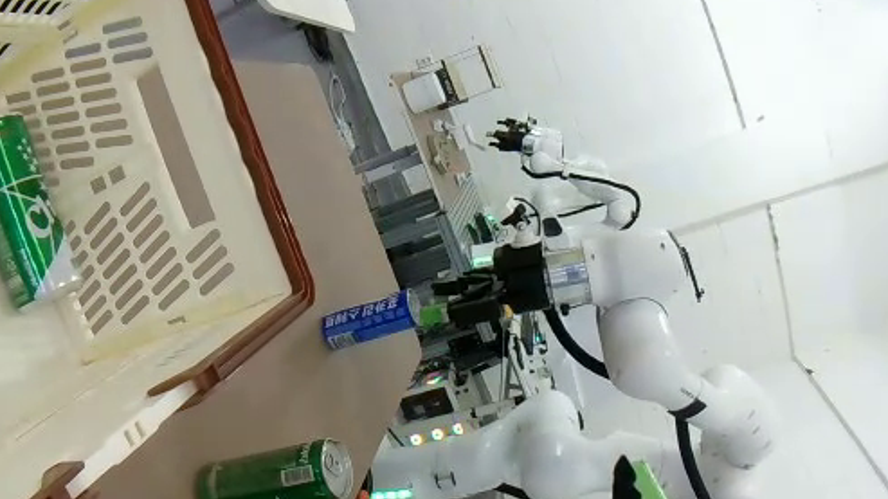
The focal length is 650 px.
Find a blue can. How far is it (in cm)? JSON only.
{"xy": [361, 323], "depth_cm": 86.6}
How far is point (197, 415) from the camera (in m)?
0.580
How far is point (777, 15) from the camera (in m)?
3.316
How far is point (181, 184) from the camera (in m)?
0.399
